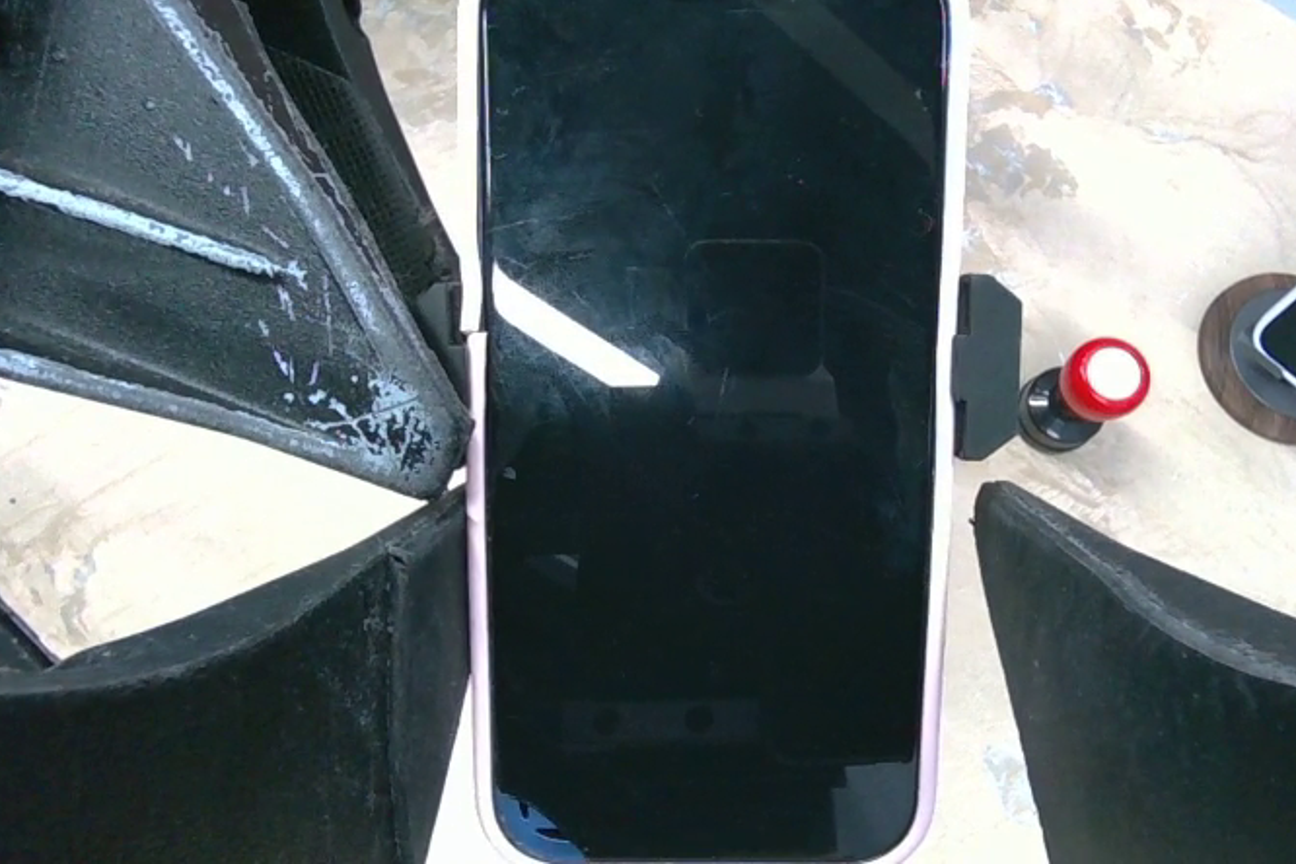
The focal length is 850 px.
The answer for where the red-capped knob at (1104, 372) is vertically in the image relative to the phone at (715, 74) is down.
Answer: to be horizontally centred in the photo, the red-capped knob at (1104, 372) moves left.
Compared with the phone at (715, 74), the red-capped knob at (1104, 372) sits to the right in the photo.
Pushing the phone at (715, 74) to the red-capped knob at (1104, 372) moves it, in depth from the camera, farther
